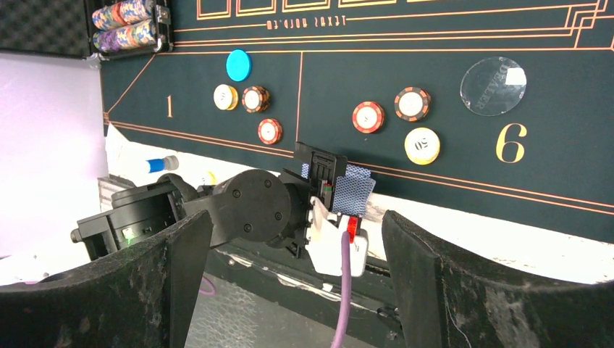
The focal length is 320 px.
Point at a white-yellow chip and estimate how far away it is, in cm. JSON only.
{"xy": [423, 144], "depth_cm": 37.9}
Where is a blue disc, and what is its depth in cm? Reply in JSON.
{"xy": [237, 61], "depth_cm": 51.5}
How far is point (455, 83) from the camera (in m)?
0.368
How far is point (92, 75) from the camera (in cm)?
74.6
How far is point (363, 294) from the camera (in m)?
0.483
